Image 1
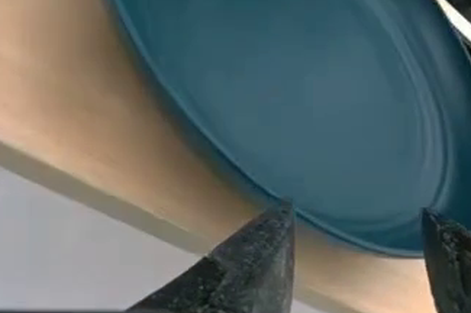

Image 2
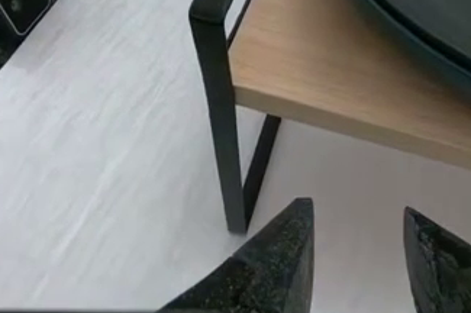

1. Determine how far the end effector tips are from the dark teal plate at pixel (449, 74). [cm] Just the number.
6.2
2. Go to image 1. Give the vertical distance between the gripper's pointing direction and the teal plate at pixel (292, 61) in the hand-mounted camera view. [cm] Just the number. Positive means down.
-1.5
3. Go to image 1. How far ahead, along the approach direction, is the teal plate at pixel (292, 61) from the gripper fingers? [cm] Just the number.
10.2
